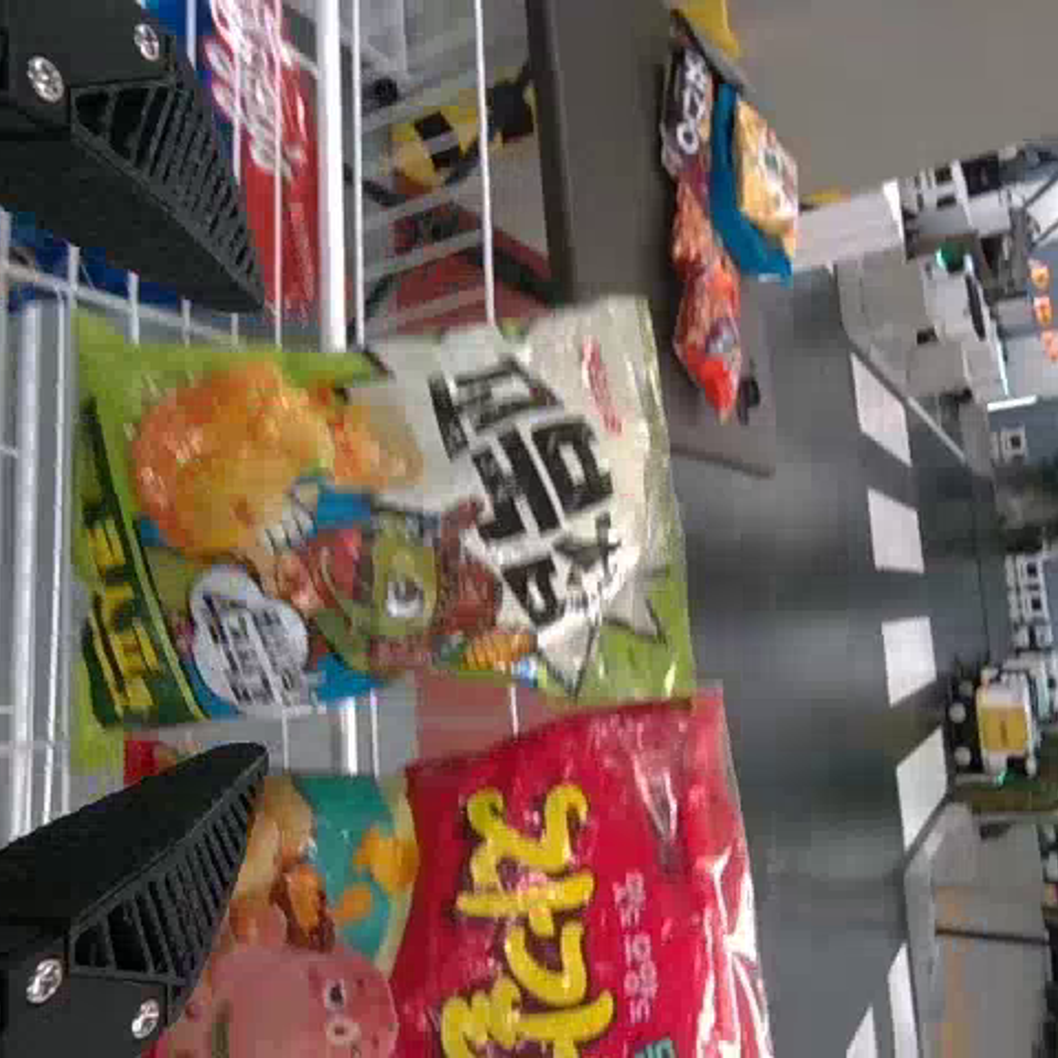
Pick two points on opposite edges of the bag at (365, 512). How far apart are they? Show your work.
Physical size ≈ 20.9 cm
Endpoints: (81, 522), (676, 503)
Size in the image = √((676 − 81)² + (522 − 503)²) = 595 px
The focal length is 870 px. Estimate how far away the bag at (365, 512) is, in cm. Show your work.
Depth = focal length × physical size / size in the image = 870 × 20.9 / 595 = 30.6 cm
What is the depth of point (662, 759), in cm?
32.2
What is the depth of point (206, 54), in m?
0.407
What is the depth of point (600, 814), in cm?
30.7
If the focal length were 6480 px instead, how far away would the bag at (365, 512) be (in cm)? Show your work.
Depth = focal length × physical size / size in the image = 6480 × 20.9 / 595 = 227.6 cm
